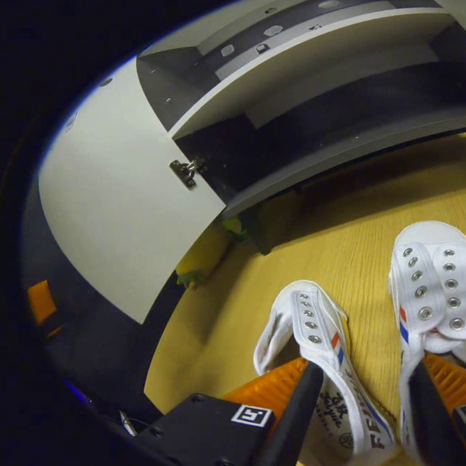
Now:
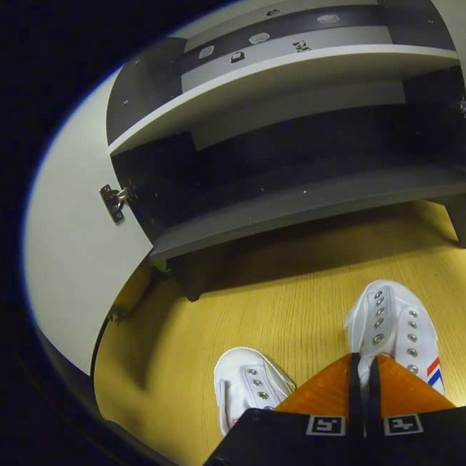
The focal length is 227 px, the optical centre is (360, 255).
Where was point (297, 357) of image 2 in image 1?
[355, 288]
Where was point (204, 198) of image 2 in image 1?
[269, 165]
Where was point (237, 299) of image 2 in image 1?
[305, 246]
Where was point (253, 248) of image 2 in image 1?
[321, 203]
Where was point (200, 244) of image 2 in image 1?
[264, 193]
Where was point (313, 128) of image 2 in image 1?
[359, 91]
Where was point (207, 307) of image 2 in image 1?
[277, 257]
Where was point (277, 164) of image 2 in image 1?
[334, 128]
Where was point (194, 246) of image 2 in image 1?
[259, 196]
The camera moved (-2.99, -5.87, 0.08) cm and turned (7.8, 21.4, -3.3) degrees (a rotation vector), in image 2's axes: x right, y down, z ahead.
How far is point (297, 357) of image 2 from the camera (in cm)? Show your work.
In image 1: (355, 288)
Lens distortion: too large to triangulate
Estimated depth ≈ 23.4 cm
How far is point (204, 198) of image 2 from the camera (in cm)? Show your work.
In image 1: (269, 165)
Lens distortion: too large to triangulate
Estimated depth ≈ 36.9 cm
